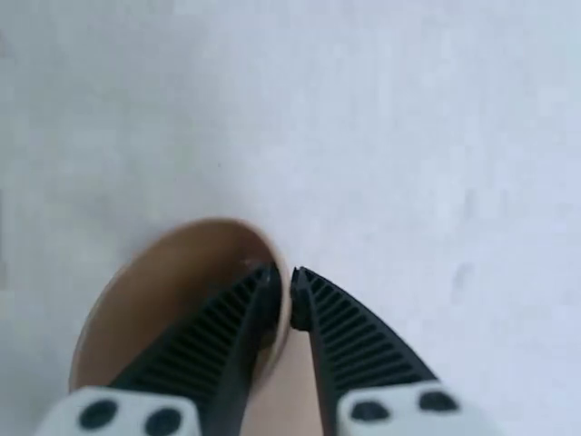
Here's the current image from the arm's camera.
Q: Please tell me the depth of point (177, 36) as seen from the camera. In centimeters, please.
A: 16.2 centimeters
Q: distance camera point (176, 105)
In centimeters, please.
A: 17.2 centimeters
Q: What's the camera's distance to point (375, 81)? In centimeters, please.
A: 16.9 centimeters
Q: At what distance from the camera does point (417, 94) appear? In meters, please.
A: 0.171 meters
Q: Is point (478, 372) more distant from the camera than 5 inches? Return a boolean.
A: true
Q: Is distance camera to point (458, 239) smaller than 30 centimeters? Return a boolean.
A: true
